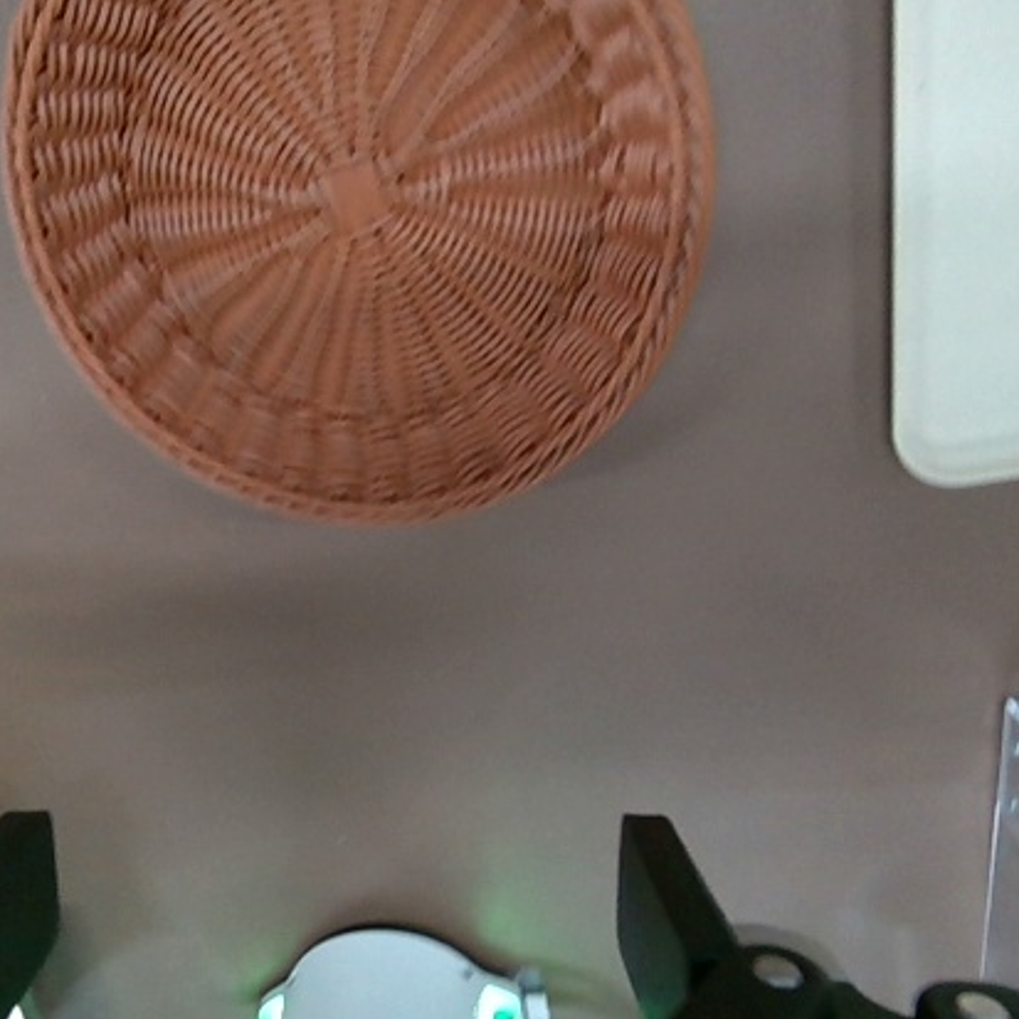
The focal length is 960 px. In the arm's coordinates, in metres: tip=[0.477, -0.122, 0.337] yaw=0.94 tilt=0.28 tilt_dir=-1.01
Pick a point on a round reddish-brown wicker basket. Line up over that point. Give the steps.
Round reddish-brown wicker basket: at (356, 176)
Spot straight below the gripper: (457, 348)
Error right in the picture ≈ -0.046 m
Error up in the picture ≈ 0.078 m
Picture right, in the arm's axes = (cos(yaw), sin(yaw)) = (cos(0.94), sin(0.94)) = (0.590, 0.808)
Picture up, in the arm's axes = (-sin(yaw), cos(yaw)) = (-0.808, 0.590)
Move = error right × picture right + error up × picture up = -0.046 × (0.590, 0.808) + 0.078 × (-0.808, 0.590) = (-0.090, 0.009) m
New position = tip + move = (0.477, -0.122) + (-0.090, 0.009) = (0.387, -0.113) m
Length of the move = √((-0.090)² + 0.009²) = 0.090 m
Lined up before the move (within 0.02 m)? 0.090 ≥ 0.02, so no
